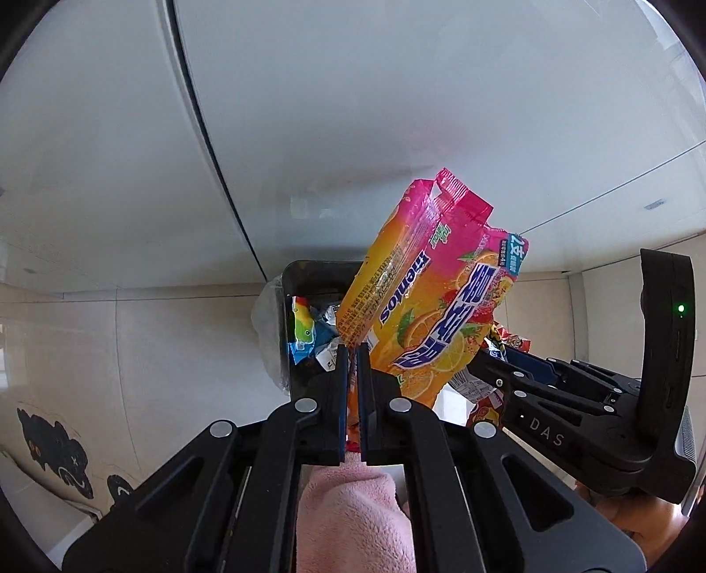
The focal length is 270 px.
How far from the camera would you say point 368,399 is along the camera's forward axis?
0.277 ft

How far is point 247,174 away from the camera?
6.57 inches

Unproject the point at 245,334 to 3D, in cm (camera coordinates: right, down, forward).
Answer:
(-24.9, 11.7, 58.9)

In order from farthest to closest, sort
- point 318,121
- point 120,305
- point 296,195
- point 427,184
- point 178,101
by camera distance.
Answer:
point 120,305 > point 296,195 > point 427,184 > point 318,121 > point 178,101

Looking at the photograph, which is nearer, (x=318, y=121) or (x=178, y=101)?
(x=178, y=101)

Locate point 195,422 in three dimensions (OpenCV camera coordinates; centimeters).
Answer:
(-39.1, 34.1, 52.4)

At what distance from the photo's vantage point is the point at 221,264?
0.386 metres

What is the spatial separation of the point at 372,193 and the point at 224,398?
22.91 inches

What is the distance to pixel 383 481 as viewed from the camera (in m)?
0.416

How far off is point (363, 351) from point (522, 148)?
0.559ft

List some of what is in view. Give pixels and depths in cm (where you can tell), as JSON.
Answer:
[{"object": "candy bag", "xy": [424, 300], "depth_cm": 13.9}, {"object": "floor", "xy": [133, 353], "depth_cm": 51.0}, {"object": "bin", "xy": [309, 282]}, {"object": "white cabinet doors", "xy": [353, 110], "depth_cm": 11.9}, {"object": "clear liner", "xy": [265, 318]}]

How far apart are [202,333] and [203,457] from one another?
608 millimetres

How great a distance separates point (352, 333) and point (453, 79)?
138 millimetres

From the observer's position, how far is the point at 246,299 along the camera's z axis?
60.2cm

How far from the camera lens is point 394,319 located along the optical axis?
13.9 cm

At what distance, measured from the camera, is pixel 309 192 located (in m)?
0.205

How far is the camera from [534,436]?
3.36 inches

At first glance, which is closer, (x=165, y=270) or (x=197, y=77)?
(x=197, y=77)
